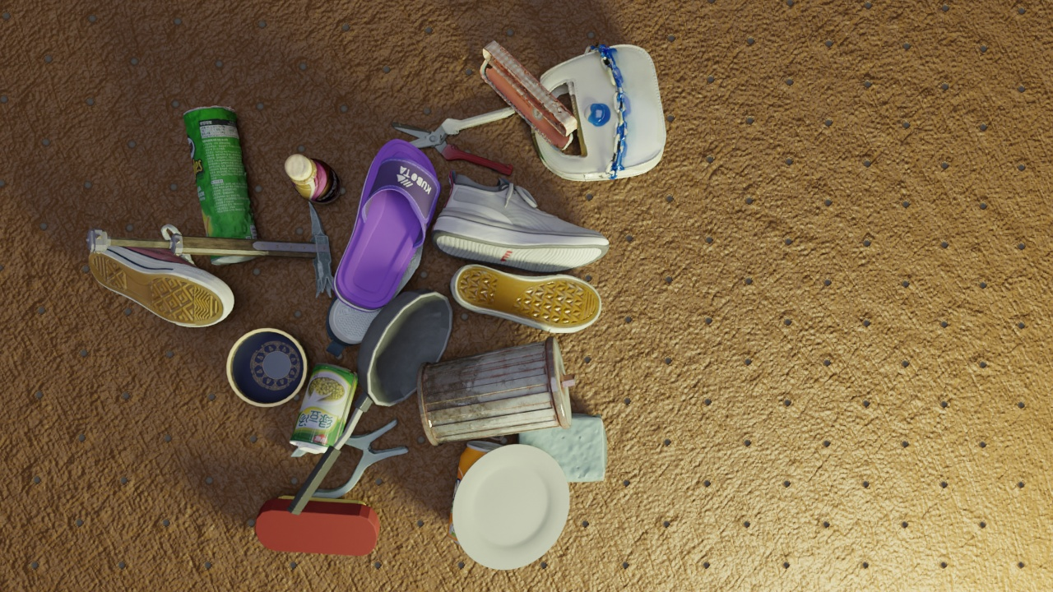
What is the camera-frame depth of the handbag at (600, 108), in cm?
112.2
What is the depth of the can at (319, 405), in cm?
108.5
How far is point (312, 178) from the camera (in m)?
1.027
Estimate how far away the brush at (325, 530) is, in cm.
109.8
